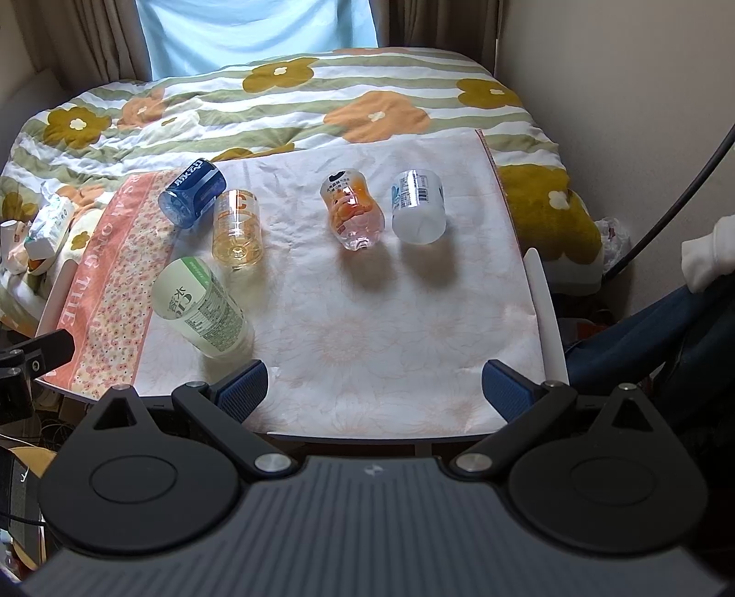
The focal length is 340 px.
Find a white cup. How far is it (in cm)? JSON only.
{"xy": [418, 206], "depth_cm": 35.6}
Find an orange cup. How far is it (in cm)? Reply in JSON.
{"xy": [354, 208], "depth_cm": 35.5}
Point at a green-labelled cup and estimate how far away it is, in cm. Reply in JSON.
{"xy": [202, 307], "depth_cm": 25.5}
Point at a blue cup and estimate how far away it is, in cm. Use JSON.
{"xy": [193, 192], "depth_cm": 39.7}
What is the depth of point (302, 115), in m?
0.880
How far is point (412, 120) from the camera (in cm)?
84.7
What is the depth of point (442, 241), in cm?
40.0
